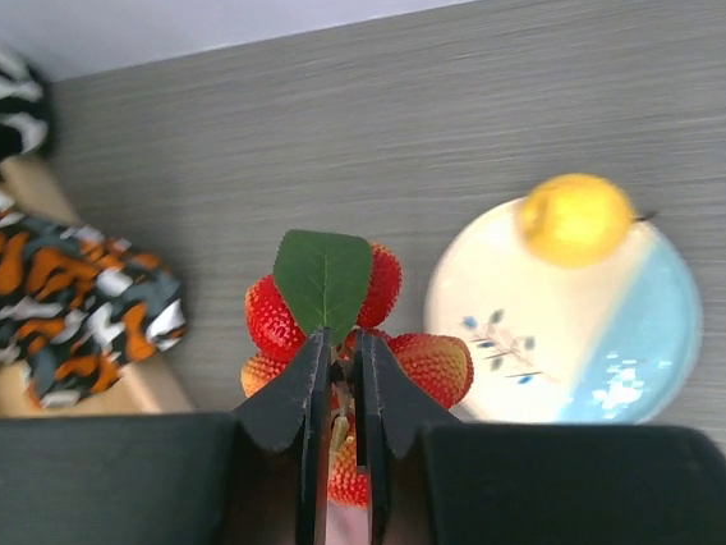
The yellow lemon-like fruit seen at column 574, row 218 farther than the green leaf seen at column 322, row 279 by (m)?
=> 0.161
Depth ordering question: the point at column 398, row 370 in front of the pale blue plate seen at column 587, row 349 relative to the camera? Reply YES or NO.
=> YES
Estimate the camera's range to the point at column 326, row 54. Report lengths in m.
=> 0.537
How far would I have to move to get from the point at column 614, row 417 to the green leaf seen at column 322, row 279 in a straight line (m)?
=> 0.309
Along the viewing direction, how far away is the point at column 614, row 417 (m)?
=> 0.390
